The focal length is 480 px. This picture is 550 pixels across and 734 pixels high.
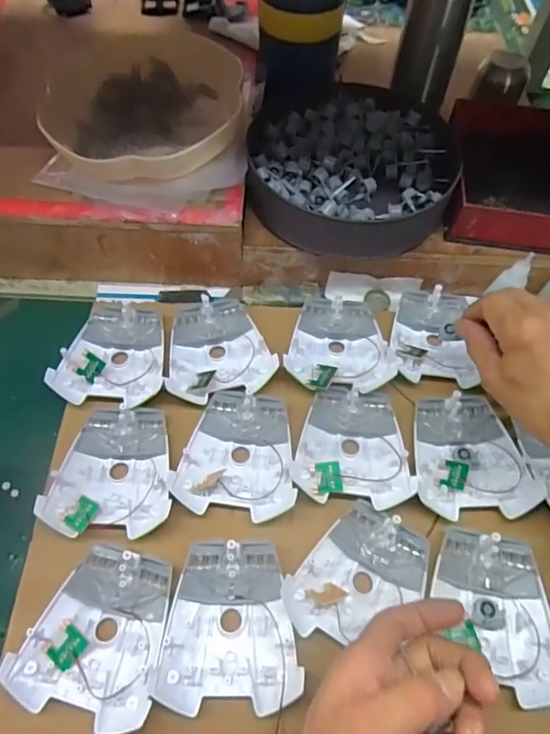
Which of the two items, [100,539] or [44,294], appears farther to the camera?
[44,294]

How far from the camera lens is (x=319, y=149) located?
0.512m

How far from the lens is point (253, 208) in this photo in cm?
49.3

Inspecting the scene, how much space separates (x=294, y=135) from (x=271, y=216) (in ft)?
0.384

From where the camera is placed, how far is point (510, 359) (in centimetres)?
33.6

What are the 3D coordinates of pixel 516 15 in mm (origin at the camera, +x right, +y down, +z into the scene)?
(412, -600, 827)

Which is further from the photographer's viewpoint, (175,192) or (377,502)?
(175,192)

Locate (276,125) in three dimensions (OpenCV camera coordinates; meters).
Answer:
(0.002, -0.254, 0.511)

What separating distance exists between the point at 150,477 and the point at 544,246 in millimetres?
431

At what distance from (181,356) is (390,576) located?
0.873 ft

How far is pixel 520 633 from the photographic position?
357 millimetres

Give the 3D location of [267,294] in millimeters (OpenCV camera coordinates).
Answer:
(-8, -77, 511)

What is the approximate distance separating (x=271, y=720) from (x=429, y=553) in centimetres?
16.3

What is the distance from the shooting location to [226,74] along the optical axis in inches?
20.50

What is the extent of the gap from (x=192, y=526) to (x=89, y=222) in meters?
0.290

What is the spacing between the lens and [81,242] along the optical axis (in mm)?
476

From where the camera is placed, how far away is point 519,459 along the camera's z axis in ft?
1.347

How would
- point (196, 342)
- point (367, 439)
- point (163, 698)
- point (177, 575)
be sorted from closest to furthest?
1. point (163, 698)
2. point (177, 575)
3. point (367, 439)
4. point (196, 342)

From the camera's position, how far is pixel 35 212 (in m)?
0.457

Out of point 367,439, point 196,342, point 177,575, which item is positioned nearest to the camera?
point 177,575

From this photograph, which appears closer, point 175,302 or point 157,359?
point 157,359

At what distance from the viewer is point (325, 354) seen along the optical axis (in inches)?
18.84

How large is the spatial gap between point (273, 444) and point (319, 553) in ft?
0.311
